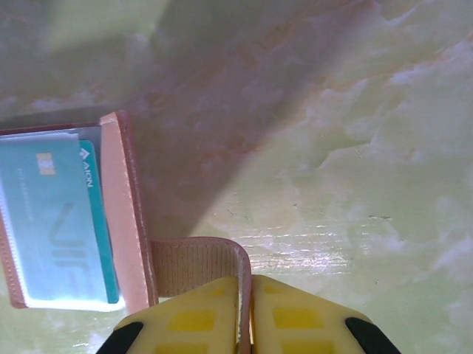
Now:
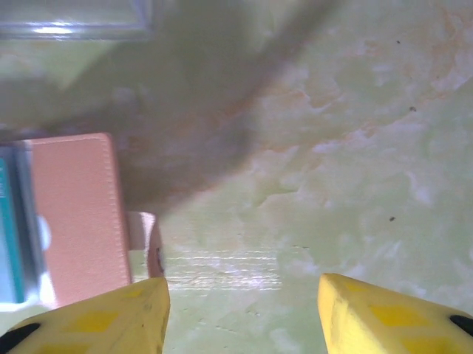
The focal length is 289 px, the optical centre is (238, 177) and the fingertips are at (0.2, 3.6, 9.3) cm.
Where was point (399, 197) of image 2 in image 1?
out of view
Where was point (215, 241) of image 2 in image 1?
[265, 216]
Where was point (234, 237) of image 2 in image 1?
[289, 209]
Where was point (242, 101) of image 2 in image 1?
[284, 26]
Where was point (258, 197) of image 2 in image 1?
[316, 154]
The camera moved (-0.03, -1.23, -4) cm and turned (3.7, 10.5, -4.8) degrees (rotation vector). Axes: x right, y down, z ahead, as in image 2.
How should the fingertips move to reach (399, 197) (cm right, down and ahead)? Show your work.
In image 1: out of view, so can't triangulate
Estimated depth ≈ 18.9 cm
Right of the camera = (x − centre x) × depth / focal length = (399 − 238) × 18.9 / 289 = 10.5 cm
Down from the camera = (y − centre y) × depth / focal length = (197 − 177) × 18.9 / 289 = 1.3 cm
From the fingertips = (right, down, depth) − fingertips = (10.5, 1.3, 18.9) − (0.2, 3.6, 9.3) = (10.3, -2.3, 9.6) cm
If I closed now, would that point be between the fingertips? no
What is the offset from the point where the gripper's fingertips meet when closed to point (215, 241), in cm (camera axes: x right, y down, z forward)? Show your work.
In image 1: (265, 216)
Lens distortion: small
Without the rotation = (265, 216) rotated by (-3.7, -10.5, 4.8) degrees = (208, 235)
Parallax in x = 208 − 215 = -7 px, too small to triangulate
Estimated depth ≈ 18.6 cm
Right of the camera = (x − centre x) × depth / focal length = (215 − 238) × 18.6 / 289 = -1.5 cm
Down from the camera = (y − centre y) × depth / focal length = (241 − 177) × 18.6 / 289 = 4.1 cm
From the fingertips = (right, down, depth) − fingertips = (-1.5, 4.1, 18.6) − (0.2, 3.6, 9.3) = (-1.7, 0.5, 9.3) cm
If I closed now, would that point be between the fingertips? no
